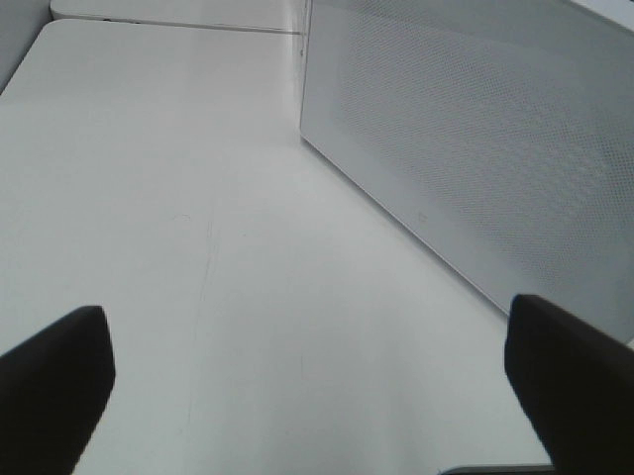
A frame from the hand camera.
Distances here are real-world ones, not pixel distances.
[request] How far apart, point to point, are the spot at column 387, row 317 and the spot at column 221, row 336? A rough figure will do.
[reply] 14 cm.
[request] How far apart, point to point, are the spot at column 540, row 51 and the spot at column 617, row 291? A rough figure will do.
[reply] 16 cm.
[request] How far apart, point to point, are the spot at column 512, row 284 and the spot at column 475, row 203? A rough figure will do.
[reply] 7 cm.
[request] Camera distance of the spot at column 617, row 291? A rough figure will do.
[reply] 32 cm.
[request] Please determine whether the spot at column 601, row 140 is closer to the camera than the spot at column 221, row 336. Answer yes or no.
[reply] Yes.
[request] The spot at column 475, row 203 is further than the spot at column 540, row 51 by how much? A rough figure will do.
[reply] 9 cm.
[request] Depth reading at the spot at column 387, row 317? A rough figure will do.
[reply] 42 cm.
